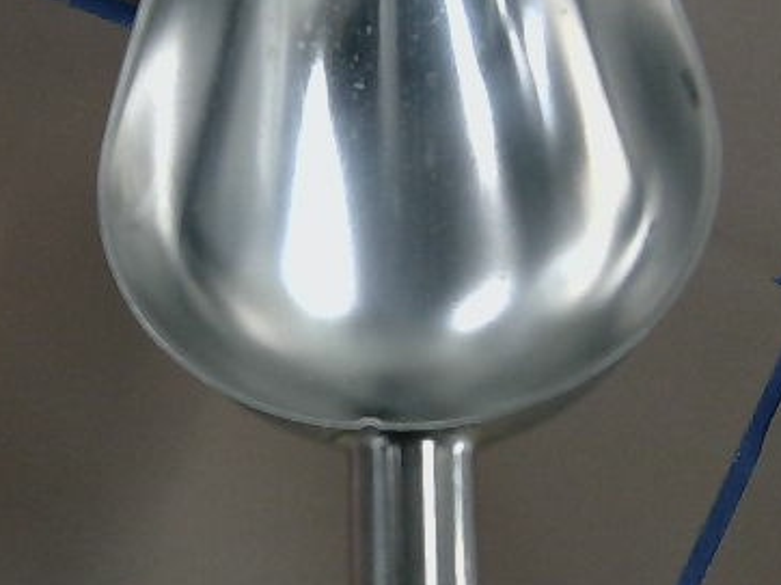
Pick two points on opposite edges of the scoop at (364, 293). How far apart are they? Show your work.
Physical span ≈ 8.4 cm
Edge pixels: (121, 293), (676, 293)
Apparent span = 676 − 121 = 555 px
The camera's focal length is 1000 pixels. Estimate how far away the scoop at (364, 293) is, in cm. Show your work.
Distance = focal length × physical span / apparent span = 1000 × 8.4 / 555 = 15.1 cm
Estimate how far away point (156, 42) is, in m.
0.162
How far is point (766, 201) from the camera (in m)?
0.408
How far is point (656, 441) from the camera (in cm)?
41.9
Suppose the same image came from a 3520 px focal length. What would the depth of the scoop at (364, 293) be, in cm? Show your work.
Distance = focal length × physical span / apparent span = 3520 × 8.4 / 555 = 53.3 cm
